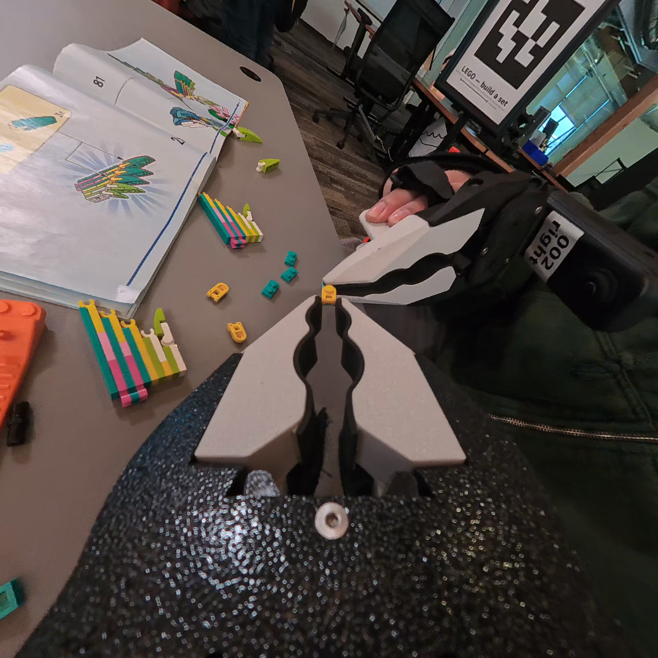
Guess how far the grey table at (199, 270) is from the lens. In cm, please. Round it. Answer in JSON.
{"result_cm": 19}
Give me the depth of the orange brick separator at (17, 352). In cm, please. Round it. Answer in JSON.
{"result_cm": 12}
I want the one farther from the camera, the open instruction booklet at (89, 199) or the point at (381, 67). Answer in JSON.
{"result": "point at (381, 67)"}
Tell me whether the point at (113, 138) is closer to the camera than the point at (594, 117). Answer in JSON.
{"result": true}
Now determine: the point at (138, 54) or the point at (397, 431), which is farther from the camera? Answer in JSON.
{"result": "point at (138, 54)"}
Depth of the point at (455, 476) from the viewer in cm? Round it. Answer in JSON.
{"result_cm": 6}
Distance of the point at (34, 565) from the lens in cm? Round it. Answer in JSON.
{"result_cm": 9}
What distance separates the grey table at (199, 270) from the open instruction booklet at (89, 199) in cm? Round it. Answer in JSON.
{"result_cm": 8}
